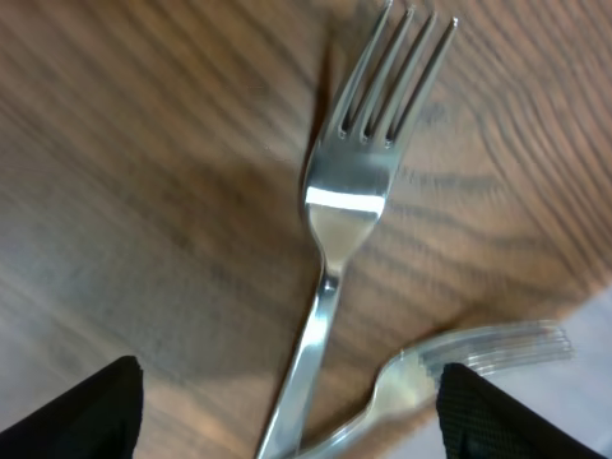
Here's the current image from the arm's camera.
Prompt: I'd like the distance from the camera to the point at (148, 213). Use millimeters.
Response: Close to 118 mm.

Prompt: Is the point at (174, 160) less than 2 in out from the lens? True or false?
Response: False

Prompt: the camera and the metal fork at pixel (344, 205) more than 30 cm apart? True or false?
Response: False

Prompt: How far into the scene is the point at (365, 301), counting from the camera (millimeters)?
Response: Depth: 139 mm.

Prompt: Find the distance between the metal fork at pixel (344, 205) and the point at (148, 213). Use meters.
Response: The distance is about 0.058 m.

